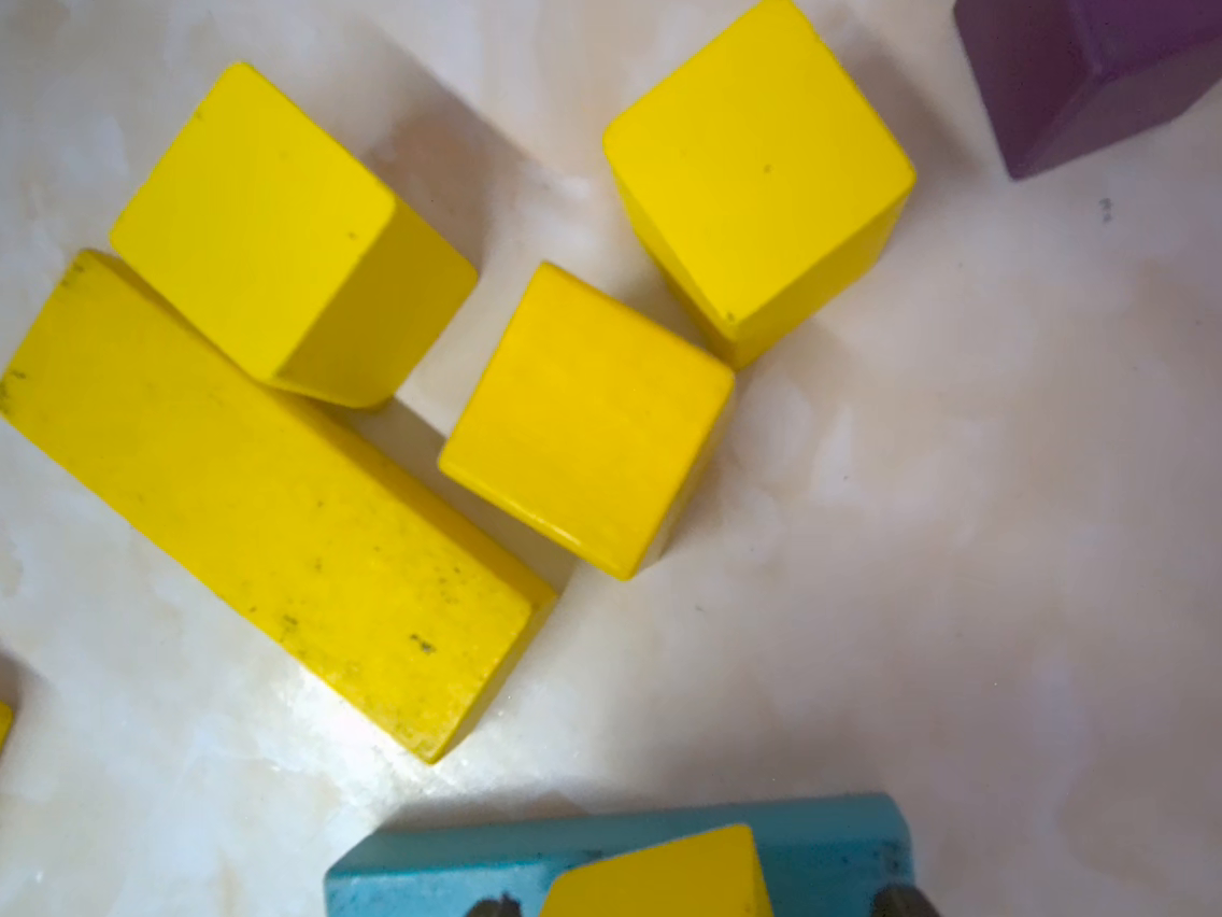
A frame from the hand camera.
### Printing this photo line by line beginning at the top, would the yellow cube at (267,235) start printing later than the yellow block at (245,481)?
no

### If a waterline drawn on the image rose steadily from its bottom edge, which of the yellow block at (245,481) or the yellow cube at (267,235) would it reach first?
the yellow block

